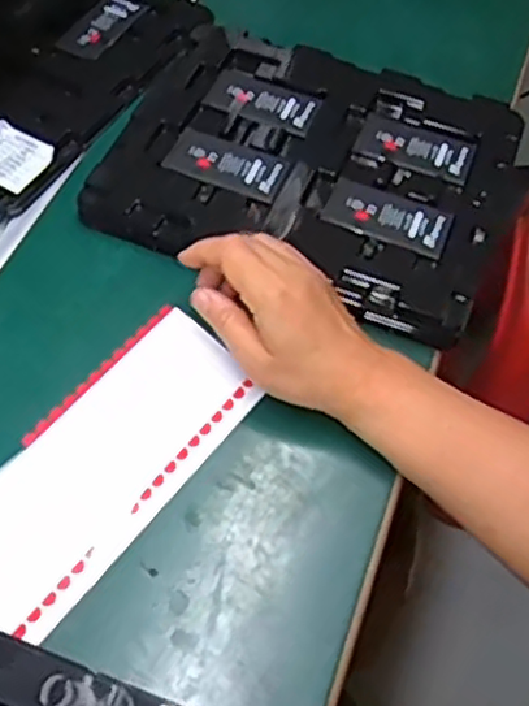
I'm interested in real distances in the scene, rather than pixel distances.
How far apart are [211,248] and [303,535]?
17.4 centimetres

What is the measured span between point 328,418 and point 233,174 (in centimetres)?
19.4

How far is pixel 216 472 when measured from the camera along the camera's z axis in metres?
0.510

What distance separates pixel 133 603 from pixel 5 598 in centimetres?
6.7

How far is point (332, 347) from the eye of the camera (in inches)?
19.31

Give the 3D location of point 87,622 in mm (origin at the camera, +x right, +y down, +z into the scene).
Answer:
(-94, 141, 467)

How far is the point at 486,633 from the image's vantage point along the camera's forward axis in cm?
92.5

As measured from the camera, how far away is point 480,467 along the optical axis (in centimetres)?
48.4

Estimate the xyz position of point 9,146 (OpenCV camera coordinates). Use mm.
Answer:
(-189, -153, 611)

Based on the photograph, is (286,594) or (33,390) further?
(33,390)

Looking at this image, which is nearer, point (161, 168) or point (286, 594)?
point (286, 594)

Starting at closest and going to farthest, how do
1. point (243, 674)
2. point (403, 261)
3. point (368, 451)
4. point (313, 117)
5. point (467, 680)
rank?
point (243, 674)
point (368, 451)
point (403, 261)
point (313, 117)
point (467, 680)

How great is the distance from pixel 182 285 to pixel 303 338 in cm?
10.4

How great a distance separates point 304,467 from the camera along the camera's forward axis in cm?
51.1

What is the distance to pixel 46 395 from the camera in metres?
0.530

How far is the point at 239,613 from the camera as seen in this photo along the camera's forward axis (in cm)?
46.8

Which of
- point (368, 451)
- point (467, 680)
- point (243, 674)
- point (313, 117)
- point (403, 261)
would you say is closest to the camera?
point (243, 674)

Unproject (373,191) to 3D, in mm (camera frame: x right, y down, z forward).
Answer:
(77, -114, 587)

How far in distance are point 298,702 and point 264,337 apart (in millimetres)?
190

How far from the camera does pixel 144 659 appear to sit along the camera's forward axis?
0.456 metres

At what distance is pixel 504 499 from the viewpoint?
480 millimetres

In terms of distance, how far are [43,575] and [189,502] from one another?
3.44 inches

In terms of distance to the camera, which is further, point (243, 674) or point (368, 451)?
point (368, 451)
